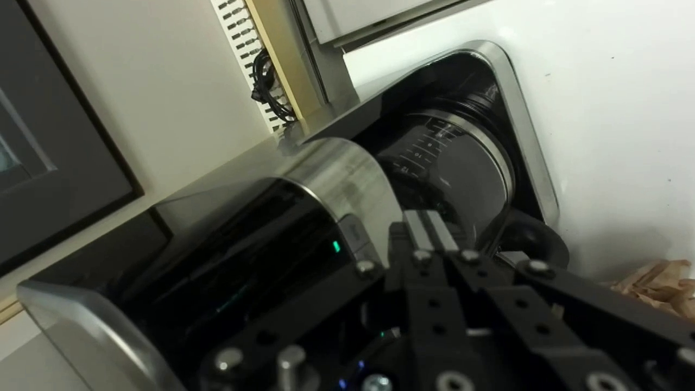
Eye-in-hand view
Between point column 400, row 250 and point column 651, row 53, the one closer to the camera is point column 400, row 250.
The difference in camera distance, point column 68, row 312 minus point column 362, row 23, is -50.4 centimeters.
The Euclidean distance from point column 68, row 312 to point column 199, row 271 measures 4.2 centimeters.
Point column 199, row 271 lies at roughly 14.8 centimeters from the camera.
